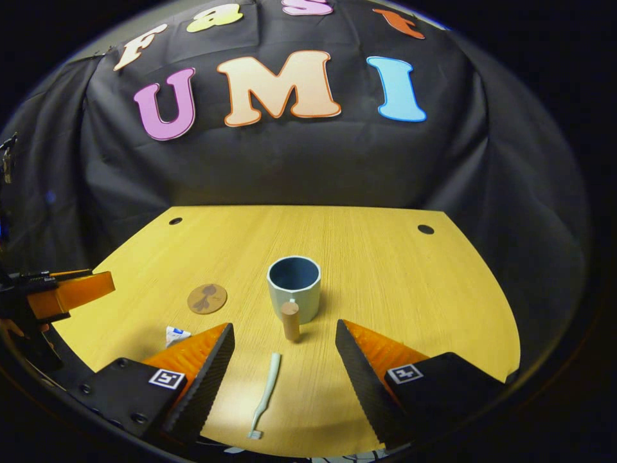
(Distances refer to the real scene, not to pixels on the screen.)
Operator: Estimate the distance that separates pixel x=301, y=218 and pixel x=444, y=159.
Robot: around 572 millimetres
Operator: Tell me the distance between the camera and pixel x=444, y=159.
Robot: around 567 millimetres
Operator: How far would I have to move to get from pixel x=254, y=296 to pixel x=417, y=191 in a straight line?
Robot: around 639 millimetres
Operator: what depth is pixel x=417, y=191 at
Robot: around 638 millimetres
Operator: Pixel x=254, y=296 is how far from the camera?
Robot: around 325 millimetres
